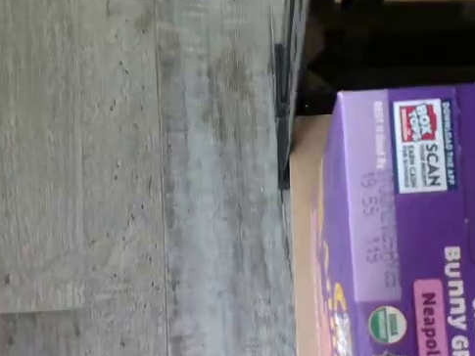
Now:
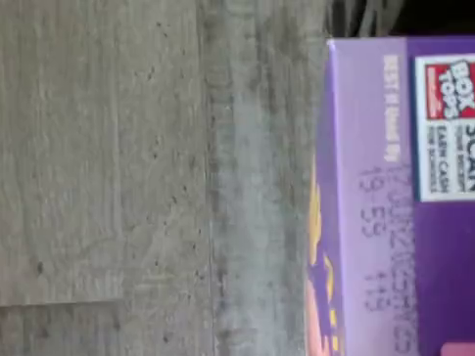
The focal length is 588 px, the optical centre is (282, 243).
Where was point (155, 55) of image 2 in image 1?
[117, 89]
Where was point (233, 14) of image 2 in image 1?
[188, 54]
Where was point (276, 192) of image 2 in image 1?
[225, 210]
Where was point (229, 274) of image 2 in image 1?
[182, 284]
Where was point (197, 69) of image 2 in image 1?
[154, 102]
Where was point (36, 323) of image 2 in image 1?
[2, 330]
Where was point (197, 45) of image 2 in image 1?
[155, 81]
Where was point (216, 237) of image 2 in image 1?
[171, 250]
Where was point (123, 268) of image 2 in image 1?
[85, 279]
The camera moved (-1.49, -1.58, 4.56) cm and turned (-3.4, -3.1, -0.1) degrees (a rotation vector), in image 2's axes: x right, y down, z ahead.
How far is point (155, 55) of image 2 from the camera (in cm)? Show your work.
Same point in image 1: (117, 89)
Lens distortion: small
Without the rotation = (117, 89) rotated by (3.4, 3.1, 0.1) degrees = (149, 53)
Shift in x = 149 - 155 = -6 px, too small to triangulate
Depth ≈ 39.2 cm
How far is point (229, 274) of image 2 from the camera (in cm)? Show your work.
Same point in image 1: (182, 284)
Lens distortion: small
Without the rotation = (182, 284) rotated by (3.4, 3.1, 0.1) degrees = (215, 249)
Shift in y = 249 - 274 = -25 px
Pixels from centre = 249 - 243 = 6 px
Depth = (focal length · move down - pixels from centre · move ahead) / shift = (588 · (-1.58) - 6 · 4.56) / (-25) = (-929.04 - 27.36) / (-25) = -956.4 / (-25) = 38.3 cm
